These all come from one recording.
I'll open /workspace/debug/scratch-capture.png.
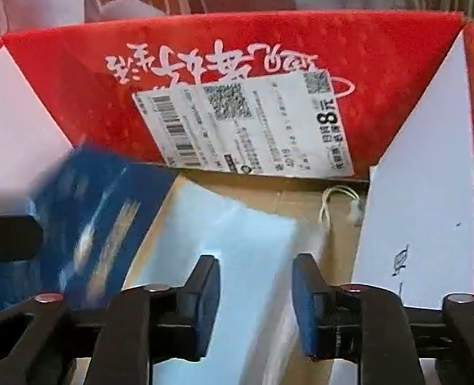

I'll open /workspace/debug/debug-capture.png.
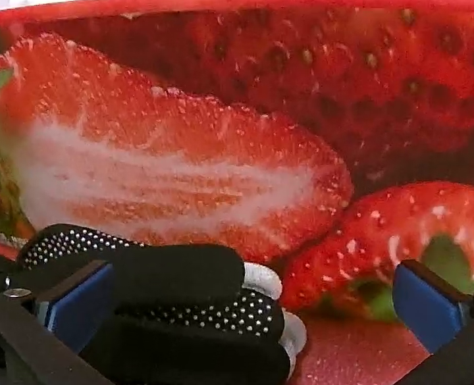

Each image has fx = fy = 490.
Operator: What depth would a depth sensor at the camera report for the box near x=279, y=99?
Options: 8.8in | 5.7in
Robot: 5.7in
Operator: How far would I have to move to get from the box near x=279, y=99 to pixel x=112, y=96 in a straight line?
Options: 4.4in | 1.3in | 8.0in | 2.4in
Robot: 2.4in
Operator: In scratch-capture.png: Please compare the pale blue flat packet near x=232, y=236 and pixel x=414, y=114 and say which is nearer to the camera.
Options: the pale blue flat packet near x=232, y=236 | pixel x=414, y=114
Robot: pixel x=414, y=114
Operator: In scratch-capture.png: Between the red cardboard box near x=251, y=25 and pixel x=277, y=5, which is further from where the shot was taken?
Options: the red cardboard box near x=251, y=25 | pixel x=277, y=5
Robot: pixel x=277, y=5
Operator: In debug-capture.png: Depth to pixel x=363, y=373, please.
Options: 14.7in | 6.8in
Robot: 6.8in
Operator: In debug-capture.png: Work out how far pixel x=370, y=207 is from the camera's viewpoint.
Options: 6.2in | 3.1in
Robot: 6.2in
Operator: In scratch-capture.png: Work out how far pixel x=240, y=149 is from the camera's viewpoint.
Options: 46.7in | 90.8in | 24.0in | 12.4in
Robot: 12.4in
